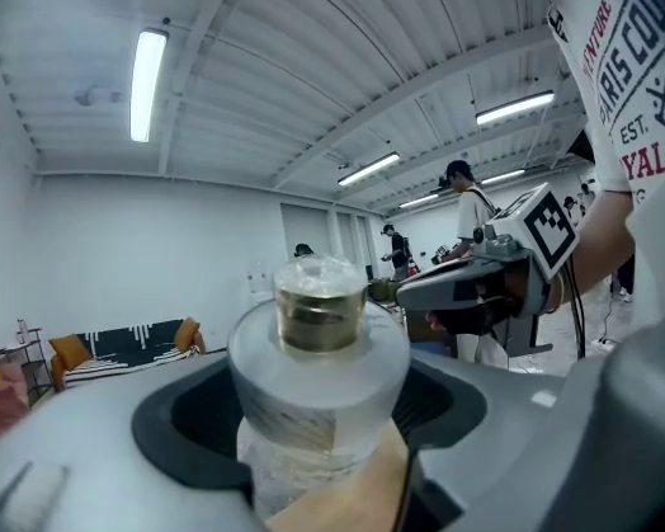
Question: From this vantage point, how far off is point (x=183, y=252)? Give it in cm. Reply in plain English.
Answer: About 221 cm.

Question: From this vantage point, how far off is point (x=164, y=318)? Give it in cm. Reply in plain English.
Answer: About 192 cm.

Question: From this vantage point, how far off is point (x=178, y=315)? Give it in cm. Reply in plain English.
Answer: About 207 cm.

